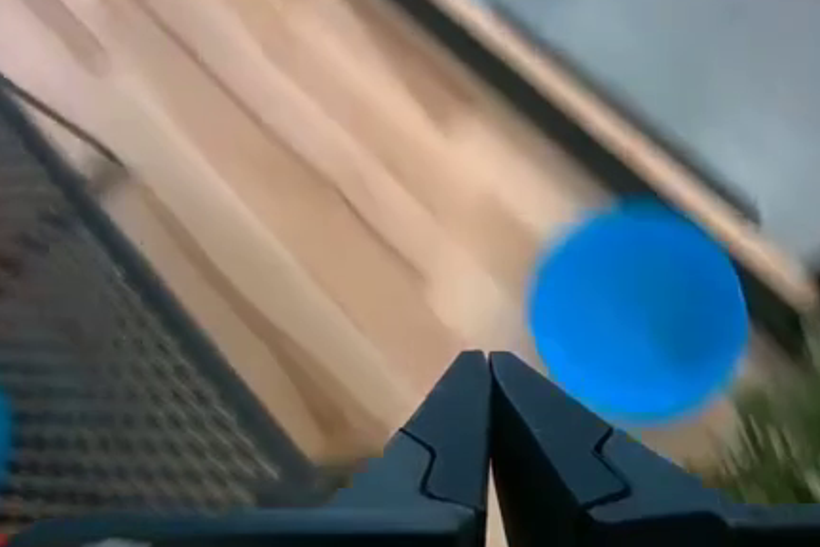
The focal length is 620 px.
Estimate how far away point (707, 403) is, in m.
0.38
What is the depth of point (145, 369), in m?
0.29
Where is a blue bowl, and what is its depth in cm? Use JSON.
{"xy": [636, 301], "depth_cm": 39.0}
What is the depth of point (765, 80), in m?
1.28
